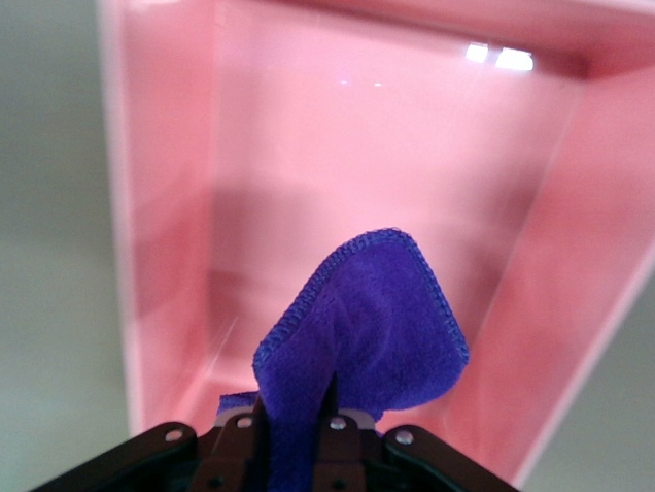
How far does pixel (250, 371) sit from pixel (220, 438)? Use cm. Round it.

The segment joining pixel (220, 438) and pixel (250, 371) has a length of 24 cm.

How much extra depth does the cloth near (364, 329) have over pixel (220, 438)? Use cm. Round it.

The difference in camera distance, the cloth near (364, 329) minus pixel (220, 438), is 4 cm.

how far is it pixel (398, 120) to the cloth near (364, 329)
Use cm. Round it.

The 3D distance between pixel (398, 120) and the cloth near (364, 329) comes to 15 cm.

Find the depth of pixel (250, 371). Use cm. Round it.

The distance from the camera to pixel (250, 371) is 34 cm.

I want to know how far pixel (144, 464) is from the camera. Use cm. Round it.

The photo places pixel (144, 464) at a depth of 10 cm.

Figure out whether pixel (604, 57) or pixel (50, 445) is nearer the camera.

Between pixel (50, 445) and pixel (604, 57), the one more in the foreground is pixel (604, 57).

